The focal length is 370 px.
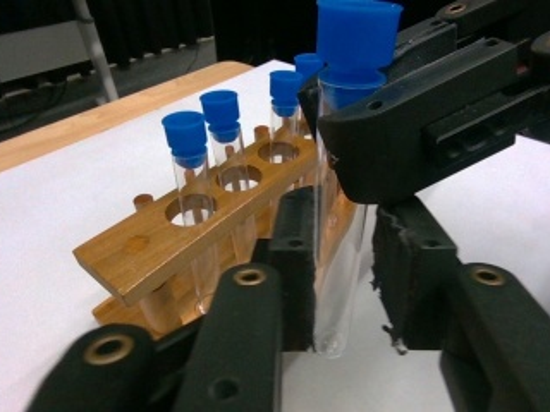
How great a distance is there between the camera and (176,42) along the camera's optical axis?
93.70 inches

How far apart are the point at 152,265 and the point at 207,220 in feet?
0.099

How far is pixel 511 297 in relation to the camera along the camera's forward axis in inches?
2.42

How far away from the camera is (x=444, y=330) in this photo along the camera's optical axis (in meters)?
0.076

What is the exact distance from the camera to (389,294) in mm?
86

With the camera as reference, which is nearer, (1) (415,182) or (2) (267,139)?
(1) (415,182)

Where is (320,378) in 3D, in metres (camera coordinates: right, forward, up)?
(0.024, 0.194, -0.091)

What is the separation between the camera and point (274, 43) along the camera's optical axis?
1.271 meters

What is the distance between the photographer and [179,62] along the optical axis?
2279mm

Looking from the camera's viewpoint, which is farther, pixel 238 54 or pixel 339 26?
pixel 238 54

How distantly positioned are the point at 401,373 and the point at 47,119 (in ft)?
6.460

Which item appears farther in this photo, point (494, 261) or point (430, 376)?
point (494, 261)

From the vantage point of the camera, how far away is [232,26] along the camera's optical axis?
1.361 metres

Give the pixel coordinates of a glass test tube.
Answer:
[336,258]

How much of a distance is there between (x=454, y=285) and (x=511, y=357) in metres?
0.021

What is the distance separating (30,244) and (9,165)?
160 millimetres

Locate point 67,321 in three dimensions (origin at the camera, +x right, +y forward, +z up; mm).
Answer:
(-120, 229, -68)

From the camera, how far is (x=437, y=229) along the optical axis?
76mm
